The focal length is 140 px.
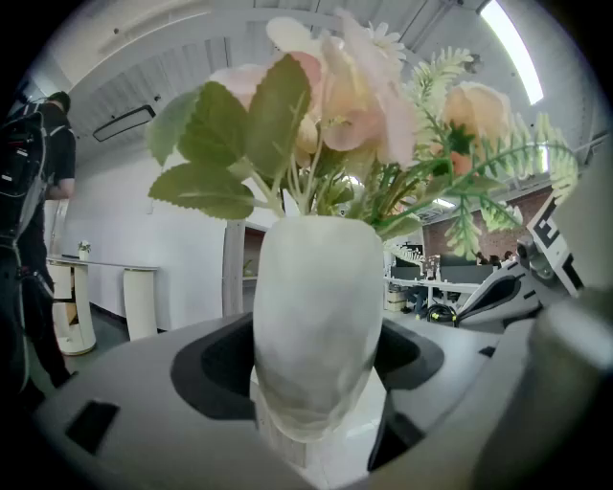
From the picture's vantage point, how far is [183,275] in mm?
484

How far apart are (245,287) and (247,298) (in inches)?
2.29

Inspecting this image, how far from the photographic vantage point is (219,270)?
620 millimetres

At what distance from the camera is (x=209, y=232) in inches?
23.31

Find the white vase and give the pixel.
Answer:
(315, 325)

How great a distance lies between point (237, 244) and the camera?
56.2cm

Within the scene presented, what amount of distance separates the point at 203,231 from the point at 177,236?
0.383 ft

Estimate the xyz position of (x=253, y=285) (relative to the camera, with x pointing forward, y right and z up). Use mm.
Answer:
(735, -302, -226)

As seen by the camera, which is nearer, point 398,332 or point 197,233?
point 398,332

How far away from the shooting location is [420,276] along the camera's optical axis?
2377 millimetres

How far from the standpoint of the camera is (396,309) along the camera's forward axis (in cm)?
297.9

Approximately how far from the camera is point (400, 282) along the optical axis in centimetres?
286.0

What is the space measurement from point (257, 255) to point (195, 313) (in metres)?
0.42

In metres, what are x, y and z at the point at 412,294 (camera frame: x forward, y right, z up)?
(2.820, 2.366, -1.161)

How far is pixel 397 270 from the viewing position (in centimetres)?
296.5

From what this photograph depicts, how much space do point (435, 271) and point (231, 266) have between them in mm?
3151

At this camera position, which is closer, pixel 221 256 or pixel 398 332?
pixel 398 332
